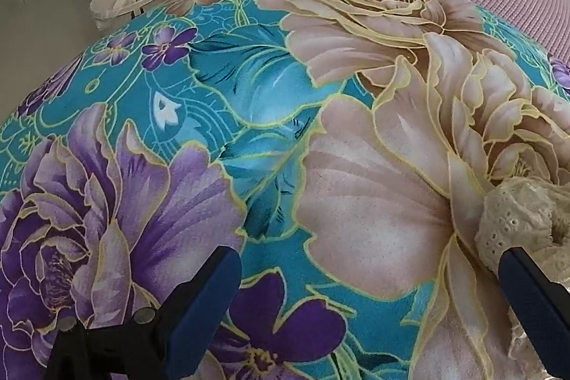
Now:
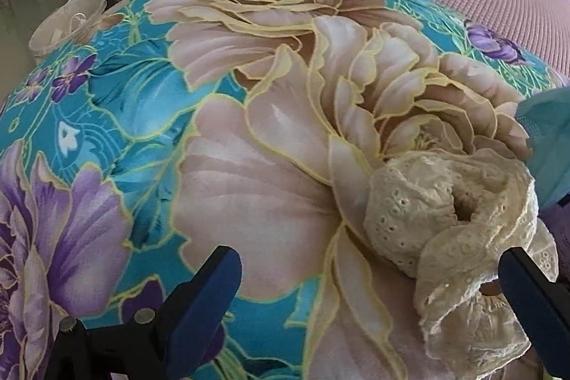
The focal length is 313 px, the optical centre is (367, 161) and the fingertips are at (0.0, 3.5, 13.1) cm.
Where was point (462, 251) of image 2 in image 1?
[557, 268]
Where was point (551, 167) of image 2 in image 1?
out of view
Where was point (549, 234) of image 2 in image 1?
out of view
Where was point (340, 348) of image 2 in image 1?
[445, 346]
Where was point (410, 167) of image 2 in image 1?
[518, 192]
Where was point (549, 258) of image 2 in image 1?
out of view
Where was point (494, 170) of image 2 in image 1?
out of view
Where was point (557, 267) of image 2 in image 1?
out of view
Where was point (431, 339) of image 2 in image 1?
[516, 343]
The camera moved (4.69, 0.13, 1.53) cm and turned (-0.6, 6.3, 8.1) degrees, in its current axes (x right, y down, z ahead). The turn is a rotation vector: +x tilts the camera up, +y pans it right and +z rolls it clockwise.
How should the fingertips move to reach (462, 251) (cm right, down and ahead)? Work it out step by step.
Match in image 1: (557, 268)
Lens distortion: too large to triangulate
Depth ≈ 11.2 cm
Right of the camera ≈ 3.6 cm
Down from the camera ≈ 3.4 cm
From the fingertips = (right, down, depth) - fingertips = (3.6, 3.4, 11.2) - (0.0, 3.5, 13.1) = (3.6, -0.1, -1.9) cm
Between the fingers? maybe
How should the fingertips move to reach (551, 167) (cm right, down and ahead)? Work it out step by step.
Match in image 1: out of view, so can't triangulate
Depth ≈ 13.8 cm
Right of the camera ≈ 9.3 cm
Down from the camera ≈ 0.3 cm
From the fingertips = (right, down, depth) - fingertips = (9.3, 0.3, 13.8) - (0.0, 3.5, 13.1) = (9.3, -3.2, 0.7) cm
Between the fingers? no
